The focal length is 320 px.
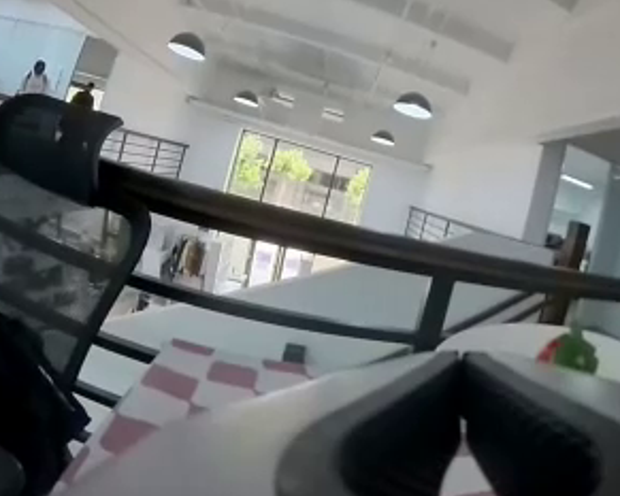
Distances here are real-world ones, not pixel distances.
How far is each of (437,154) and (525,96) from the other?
7.051 feet

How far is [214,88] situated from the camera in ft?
18.27

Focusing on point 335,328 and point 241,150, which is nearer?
point 335,328

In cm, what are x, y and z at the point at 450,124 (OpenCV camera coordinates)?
(225.9, -209.2, 479.2)

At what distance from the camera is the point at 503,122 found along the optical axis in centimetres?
326.0

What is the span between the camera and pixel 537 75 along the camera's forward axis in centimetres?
256.8

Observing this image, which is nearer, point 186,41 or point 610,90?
point 610,90

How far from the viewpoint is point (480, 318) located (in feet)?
7.46

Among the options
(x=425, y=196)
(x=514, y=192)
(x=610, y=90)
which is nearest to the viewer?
(x=610, y=90)

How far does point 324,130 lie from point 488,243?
4.13 m

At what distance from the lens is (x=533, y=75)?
8.730 ft

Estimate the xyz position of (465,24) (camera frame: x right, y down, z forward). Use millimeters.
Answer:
(1736, -2833, 3101)

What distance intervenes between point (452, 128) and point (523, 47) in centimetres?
195.1

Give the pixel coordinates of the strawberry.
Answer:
[565,352]

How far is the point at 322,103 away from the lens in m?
5.49

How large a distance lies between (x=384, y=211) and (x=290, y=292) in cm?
361.4

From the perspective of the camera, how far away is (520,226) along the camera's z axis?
3.00m

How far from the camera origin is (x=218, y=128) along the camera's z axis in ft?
18.70
